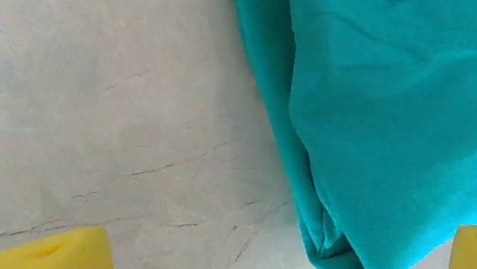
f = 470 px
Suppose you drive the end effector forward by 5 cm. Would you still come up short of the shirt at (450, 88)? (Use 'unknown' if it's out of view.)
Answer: yes
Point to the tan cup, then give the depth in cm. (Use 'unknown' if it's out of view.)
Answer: unknown
